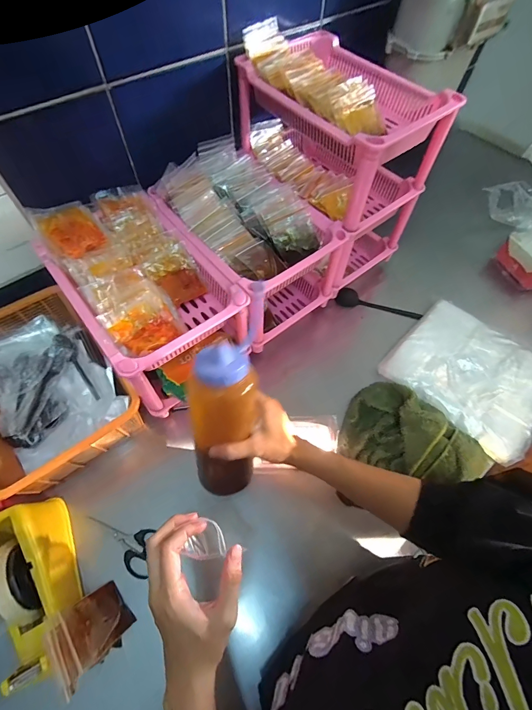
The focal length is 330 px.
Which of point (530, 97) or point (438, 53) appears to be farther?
point (530, 97)

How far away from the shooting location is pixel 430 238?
3.804 ft

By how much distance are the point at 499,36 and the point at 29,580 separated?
1.639 metres

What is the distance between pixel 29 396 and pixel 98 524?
22.6 cm

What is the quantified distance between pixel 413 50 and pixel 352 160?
1.185 feet

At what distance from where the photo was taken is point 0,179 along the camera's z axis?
446mm

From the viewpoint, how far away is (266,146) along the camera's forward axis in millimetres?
656

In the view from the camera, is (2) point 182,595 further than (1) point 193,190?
No

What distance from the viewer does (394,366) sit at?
61.9cm

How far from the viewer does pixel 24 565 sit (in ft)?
1.313

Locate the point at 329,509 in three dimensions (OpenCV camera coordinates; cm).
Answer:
(10.5, 25.6, 55.5)

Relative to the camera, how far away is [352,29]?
71.8cm

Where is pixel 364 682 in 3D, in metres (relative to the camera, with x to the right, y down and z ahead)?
(0.083, 0.276, 0.281)

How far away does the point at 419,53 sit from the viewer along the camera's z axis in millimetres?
623

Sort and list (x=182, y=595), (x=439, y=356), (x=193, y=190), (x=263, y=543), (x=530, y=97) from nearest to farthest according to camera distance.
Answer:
(x=182, y=595) → (x=263, y=543) → (x=193, y=190) → (x=439, y=356) → (x=530, y=97)

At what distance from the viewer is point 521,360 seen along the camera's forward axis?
602 mm

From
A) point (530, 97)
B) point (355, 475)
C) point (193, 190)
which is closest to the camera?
point (355, 475)

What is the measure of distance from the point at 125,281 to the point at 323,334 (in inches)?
16.11

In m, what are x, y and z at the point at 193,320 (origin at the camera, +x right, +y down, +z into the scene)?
(-0.113, -0.053, 0.518)

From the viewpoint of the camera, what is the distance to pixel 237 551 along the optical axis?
0.318m

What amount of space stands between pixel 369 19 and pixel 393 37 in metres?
0.088

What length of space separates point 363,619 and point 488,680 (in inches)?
5.40
